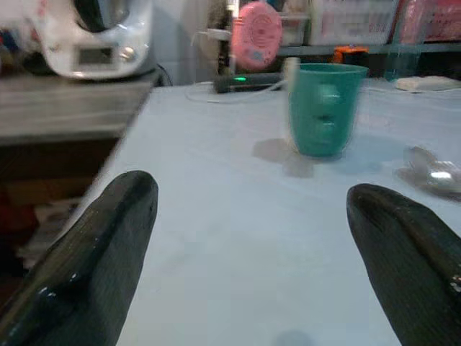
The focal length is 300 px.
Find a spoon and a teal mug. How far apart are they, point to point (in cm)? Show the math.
Spoon: pixel (435, 175), depth: about 26.3 cm
Teal mug: pixel (322, 107), depth: about 28.2 cm
Difference across the image: about 11.5 cm
Depth difference = 28.2 - 26.3 = 1.9 cm
Straight-line distance = sqrt(difference across the image^2 + depth difference^2) = sqrt(11.5^2 + 1.9^2) = 11.7 cm
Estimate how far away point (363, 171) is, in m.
0.310
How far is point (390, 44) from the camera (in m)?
0.792
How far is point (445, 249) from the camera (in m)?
0.063
